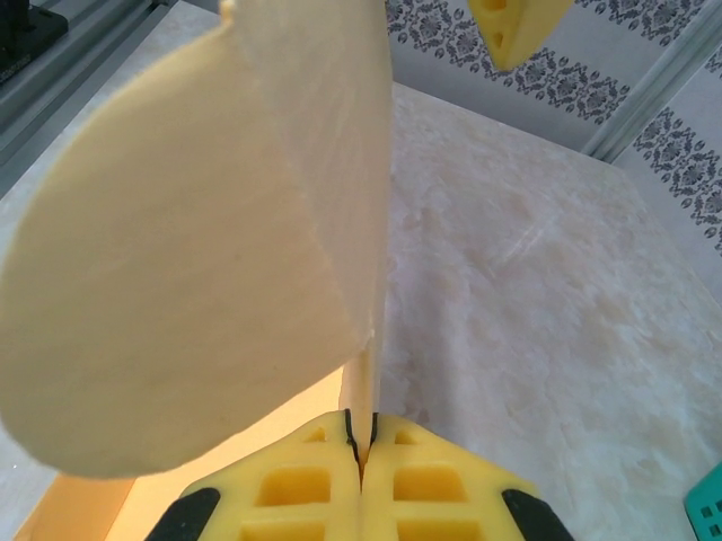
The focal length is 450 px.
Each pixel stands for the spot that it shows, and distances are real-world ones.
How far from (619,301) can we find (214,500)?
1.595 feet

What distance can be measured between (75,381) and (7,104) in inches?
14.72

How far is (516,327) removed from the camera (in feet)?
1.207

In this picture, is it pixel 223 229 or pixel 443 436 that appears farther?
pixel 443 436

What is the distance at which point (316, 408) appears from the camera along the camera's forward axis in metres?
0.239

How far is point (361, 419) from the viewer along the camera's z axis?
0.254 ft

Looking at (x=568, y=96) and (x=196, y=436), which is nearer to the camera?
(x=196, y=436)

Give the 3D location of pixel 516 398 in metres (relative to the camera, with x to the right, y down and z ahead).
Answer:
(0.111, 0.089, 0.318)

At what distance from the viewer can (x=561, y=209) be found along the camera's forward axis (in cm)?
54.6

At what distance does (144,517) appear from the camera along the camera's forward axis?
18.8 cm

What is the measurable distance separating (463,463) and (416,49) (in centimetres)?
67.6

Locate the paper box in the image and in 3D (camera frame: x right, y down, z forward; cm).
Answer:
[203, 281], at (-2.0, 0.1, 5.5)

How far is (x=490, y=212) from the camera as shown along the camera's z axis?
0.477 meters

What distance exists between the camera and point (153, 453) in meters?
0.067

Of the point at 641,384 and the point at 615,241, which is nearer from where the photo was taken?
the point at 641,384

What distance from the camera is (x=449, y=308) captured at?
35.4cm

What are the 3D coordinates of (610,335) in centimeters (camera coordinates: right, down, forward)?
(23.2, 5.6, 40.9)

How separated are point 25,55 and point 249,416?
43.3 cm
